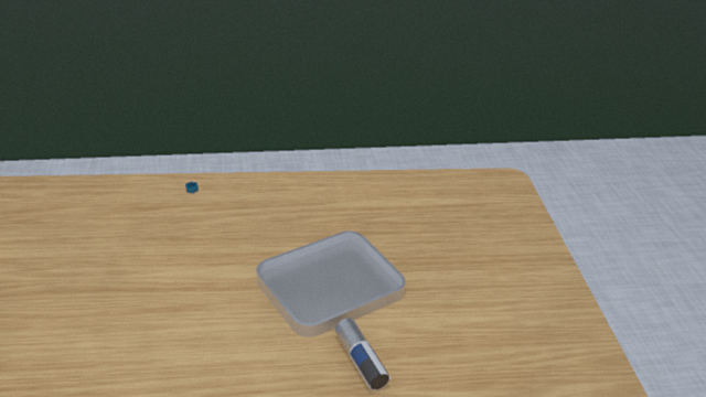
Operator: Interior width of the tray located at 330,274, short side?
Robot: 6.8 centimetres
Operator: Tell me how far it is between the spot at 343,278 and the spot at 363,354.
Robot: 8.3 centimetres
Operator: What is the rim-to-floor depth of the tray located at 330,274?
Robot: 0.8 centimetres
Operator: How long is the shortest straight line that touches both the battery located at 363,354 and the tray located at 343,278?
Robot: 0.6 centimetres
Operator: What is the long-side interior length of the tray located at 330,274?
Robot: 8.3 centimetres
